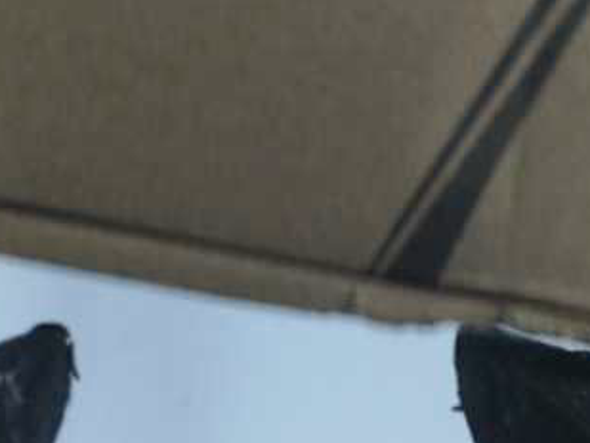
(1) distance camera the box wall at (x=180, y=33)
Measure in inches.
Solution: Somewhere near 5.0 in.
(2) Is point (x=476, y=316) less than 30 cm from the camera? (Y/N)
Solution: Y.
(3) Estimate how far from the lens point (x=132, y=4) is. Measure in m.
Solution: Close to 0.128 m.
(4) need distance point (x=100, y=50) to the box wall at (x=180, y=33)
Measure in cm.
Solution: It comes to 0.9 cm.
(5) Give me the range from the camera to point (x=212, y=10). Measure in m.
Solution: 0.127 m, roughly.
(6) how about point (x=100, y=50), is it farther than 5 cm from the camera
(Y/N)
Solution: Y.
